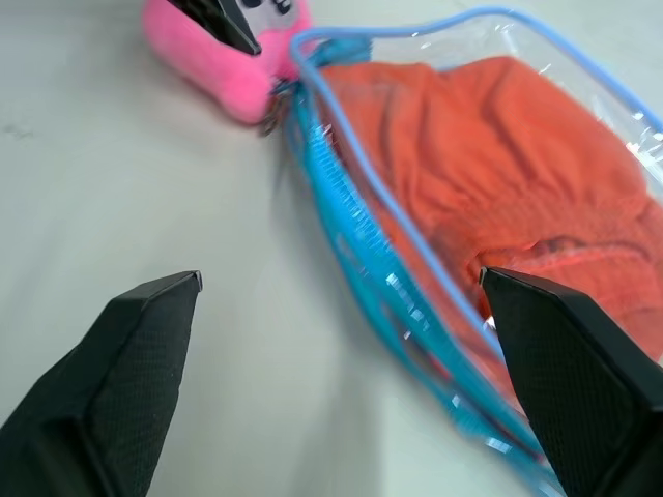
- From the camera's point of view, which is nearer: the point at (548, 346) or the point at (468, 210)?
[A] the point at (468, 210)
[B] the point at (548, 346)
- B
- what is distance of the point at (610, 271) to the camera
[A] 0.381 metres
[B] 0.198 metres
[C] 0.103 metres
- B
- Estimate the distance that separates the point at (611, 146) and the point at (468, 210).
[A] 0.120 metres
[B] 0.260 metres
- A
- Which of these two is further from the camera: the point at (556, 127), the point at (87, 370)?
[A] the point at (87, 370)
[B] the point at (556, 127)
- B
